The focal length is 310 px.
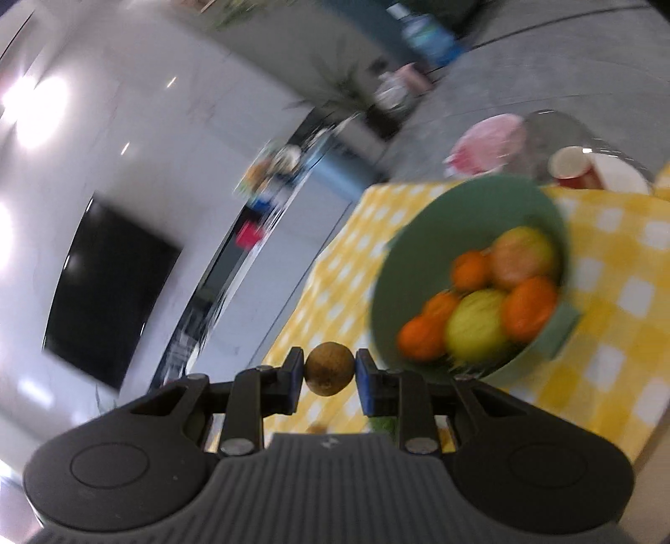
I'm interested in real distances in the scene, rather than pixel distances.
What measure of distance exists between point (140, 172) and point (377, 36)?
6.169ft

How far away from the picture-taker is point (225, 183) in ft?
5.844

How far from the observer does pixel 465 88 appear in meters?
1.368

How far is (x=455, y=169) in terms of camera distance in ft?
2.376

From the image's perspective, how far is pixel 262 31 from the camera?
1.544 metres

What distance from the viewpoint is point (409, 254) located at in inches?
12.53

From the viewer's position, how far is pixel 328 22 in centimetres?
164.4

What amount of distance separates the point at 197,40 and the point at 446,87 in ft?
5.227

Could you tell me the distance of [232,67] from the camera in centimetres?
156.7

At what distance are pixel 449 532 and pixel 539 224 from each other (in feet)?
0.874

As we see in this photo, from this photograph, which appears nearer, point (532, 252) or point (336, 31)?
point (532, 252)

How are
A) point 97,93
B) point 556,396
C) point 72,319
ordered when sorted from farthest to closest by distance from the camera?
point 72,319 → point 97,93 → point 556,396

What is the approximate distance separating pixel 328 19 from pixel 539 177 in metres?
2.004

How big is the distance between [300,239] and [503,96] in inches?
51.45

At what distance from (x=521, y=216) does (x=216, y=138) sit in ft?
6.094

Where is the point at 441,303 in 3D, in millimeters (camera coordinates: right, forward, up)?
(105, 282, -21)

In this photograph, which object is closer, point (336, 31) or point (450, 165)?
point (450, 165)

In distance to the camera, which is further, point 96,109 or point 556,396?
point 96,109

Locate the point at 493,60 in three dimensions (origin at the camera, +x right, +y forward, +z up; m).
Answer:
(0.916, 1.259, 1.235)

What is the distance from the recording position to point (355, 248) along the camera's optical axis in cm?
56.5

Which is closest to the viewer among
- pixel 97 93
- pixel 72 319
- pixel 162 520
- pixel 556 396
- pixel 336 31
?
pixel 162 520

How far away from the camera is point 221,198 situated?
1796mm

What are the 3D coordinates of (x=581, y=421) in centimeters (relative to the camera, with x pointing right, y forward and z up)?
(17.8, 15.1, -9.9)
